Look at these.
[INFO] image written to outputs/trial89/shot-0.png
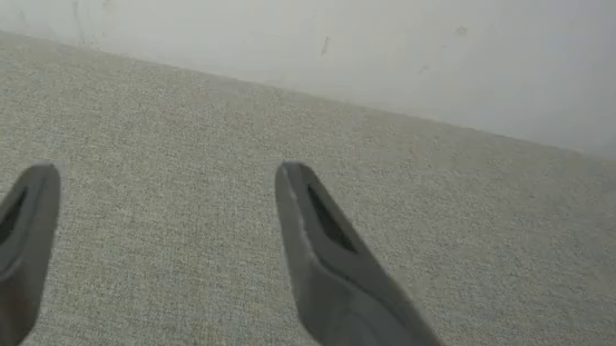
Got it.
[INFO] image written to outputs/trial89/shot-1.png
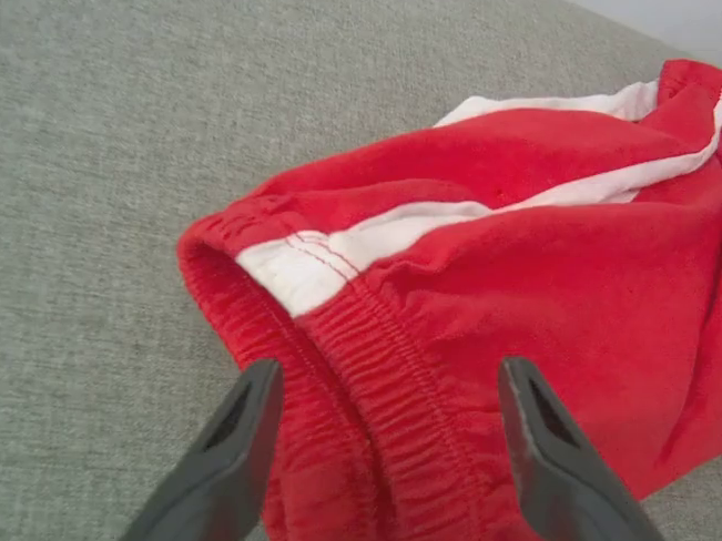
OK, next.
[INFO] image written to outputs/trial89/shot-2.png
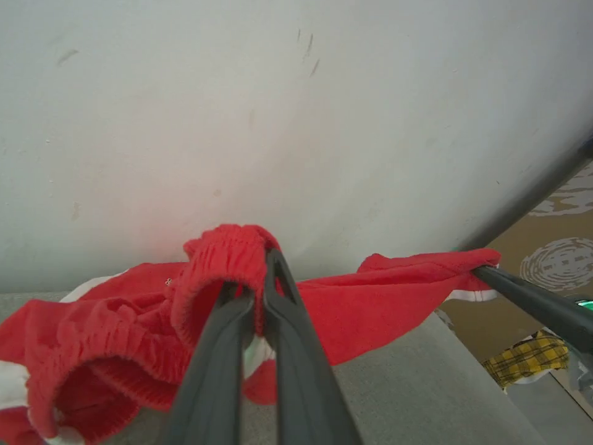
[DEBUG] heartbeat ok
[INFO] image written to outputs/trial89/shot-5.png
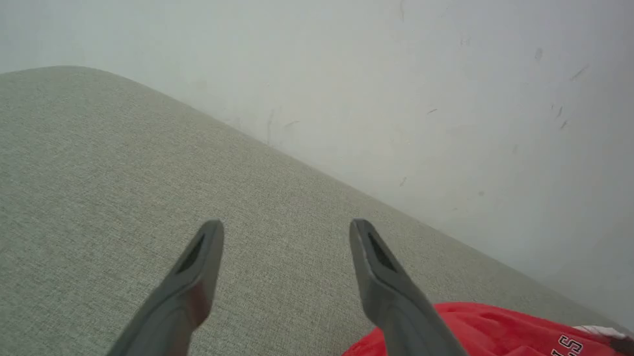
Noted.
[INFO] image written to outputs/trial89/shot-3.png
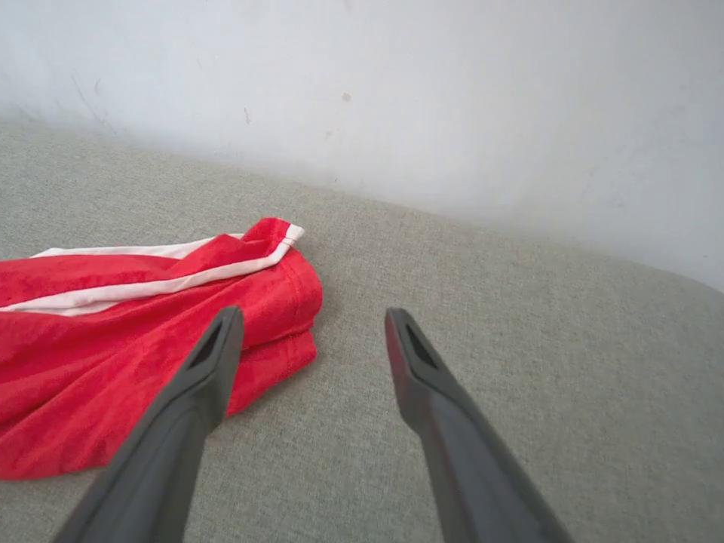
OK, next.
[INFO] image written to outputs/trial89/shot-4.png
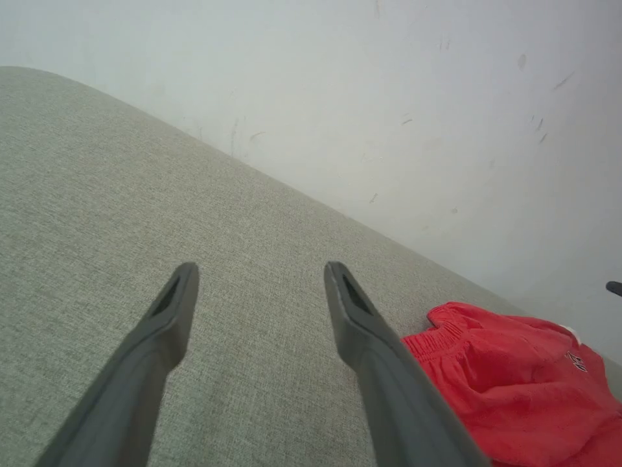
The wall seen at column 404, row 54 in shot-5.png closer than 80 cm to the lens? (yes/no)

yes

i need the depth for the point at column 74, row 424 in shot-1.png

13.3 cm

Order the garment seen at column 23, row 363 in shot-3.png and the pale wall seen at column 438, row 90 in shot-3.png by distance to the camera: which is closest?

the garment

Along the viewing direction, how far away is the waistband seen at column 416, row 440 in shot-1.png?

11.5 cm

